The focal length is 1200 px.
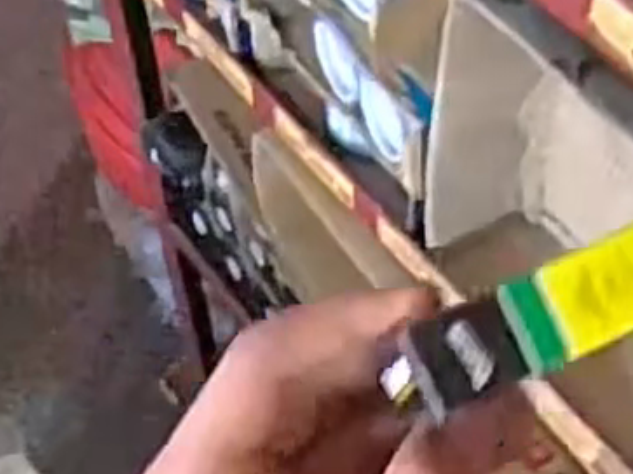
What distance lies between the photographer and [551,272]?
0.295 meters

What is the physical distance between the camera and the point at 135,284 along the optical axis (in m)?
1.652

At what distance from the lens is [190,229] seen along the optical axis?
3.969ft

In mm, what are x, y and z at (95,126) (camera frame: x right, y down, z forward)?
(-267, -134, 1456)

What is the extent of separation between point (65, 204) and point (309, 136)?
1.116 meters

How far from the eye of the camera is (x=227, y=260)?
1186 millimetres

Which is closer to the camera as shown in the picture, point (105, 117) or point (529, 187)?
point (529, 187)

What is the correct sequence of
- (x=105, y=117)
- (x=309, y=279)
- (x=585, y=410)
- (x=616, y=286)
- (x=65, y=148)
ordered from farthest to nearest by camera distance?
1. (x=65, y=148)
2. (x=105, y=117)
3. (x=309, y=279)
4. (x=585, y=410)
5. (x=616, y=286)

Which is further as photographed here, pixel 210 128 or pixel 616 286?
pixel 210 128

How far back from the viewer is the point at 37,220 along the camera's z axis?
1.867 m

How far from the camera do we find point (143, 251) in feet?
5.142

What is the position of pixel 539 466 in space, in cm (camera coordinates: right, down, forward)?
(16.3, 16.7, 88.1)

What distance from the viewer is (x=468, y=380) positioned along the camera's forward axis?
28.5 cm

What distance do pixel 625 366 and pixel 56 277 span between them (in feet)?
4.285

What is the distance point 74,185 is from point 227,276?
747 millimetres

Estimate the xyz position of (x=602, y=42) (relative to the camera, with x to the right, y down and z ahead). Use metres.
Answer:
(0.114, -0.078, 0.478)

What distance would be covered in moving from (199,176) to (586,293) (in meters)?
0.859

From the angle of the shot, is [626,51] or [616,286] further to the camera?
[626,51]

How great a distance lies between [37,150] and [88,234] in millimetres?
155

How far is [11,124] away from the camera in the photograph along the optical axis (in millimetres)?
1873

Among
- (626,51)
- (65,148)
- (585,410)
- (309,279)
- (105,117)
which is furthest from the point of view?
(65,148)

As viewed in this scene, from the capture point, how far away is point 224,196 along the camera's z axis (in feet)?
3.675

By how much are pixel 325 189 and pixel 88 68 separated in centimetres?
66.2
